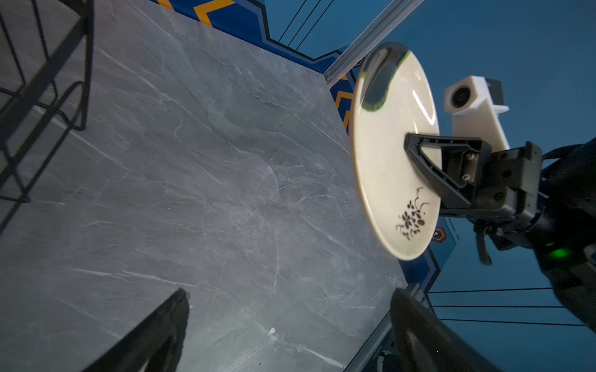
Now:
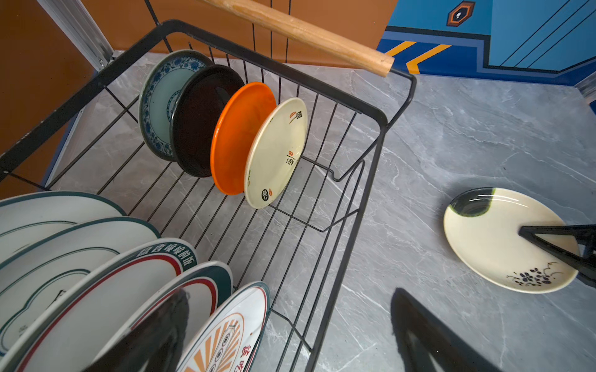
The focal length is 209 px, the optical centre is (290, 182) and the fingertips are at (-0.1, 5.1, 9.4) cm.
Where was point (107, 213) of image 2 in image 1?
out of view
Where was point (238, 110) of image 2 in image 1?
out of view
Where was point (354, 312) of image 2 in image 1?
[110, 300]
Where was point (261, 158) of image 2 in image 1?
out of view
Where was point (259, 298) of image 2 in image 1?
out of view
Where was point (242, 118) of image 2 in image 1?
out of view
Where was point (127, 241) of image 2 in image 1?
out of view
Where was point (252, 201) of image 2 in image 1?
out of view
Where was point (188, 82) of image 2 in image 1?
out of view
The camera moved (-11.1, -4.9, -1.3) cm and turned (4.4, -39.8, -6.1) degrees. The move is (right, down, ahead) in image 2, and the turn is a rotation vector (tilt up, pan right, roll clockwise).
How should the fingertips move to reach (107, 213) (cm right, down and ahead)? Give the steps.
Match in image 1: out of view, so can't triangulate
Depth ≈ 24.9 cm
Right of the camera ≈ -21.8 cm
Down from the camera ≈ 3.4 cm
From the fingertips = (right, down, depth) - fingertips = (-21.8, 3.4, 24.9) - (-0.1, 5.1, 9.4) = (-21.7, -1.7, 15.5) cm
Is that point where the fingertips would close? no
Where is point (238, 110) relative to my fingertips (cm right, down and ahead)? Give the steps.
Match in image 1: out of view, so can't triangulate
Depth ≈ 25.5 cm
Right of the camera ≈ -6.3 cm
Down from the camera ≈ -8.3 cm
From the fingertips = (right, down, depth) - fingertips = (-6.3, -8.3, 25.5) - (-0.1, 5.1, 9.4) = (-6.2, -13.4, 16.1) cm
Is that point where the fingertips would close? no
